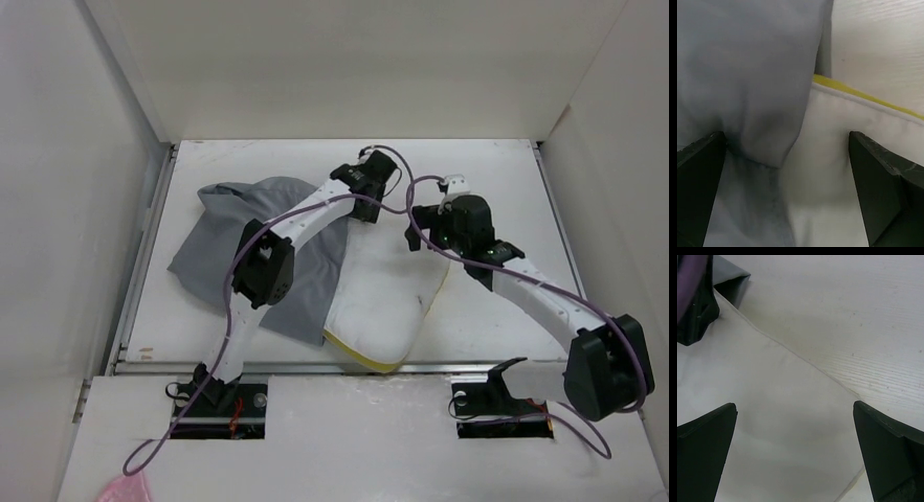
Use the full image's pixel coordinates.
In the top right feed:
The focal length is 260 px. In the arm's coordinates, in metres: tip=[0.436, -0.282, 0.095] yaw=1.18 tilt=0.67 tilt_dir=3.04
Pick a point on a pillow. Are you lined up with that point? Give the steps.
Pillow: pixel (830, 138)
Where the gripper would land, going straight down: (786, 134)
Offset right in the image ≈ 0.025 m
Offset up in the image ≈ -0.003 m
Image right, in the arm's axes = (cos(yaw), sin(yaw)) = (cos(1.18), sin(1.18)) = (0.381, 0.925)
Image up, in the arm's axes = (-sin(yaw), cos(yaw)) = (-0.925, 0.381)
Move = offset right × image right + offset up × image up = 0.025 × (0.381, 0.925) + (-0.003) × (-0.925, 0.381) = (0.012, 0.022) m
Goal = tip + move = (0.436, -0.282) + (0.012, 0.022) = (0.448, -0.260) m
Length of the move = √(0.012² + 0.022²) = 0.025 m
Lined up (within 0.02 m)? 0.025 ≥ 0.02, so no
